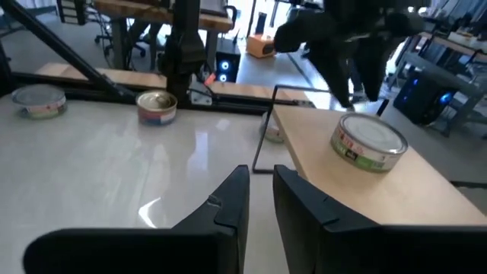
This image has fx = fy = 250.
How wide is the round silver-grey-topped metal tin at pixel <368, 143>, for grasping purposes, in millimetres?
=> Close to 82mm.
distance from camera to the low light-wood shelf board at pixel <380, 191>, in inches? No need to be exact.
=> 11in or so.
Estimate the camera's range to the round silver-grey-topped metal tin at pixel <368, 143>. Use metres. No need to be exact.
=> It's 0.29m away.
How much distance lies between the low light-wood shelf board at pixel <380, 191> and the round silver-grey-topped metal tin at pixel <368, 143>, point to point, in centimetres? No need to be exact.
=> Just about 6cm.
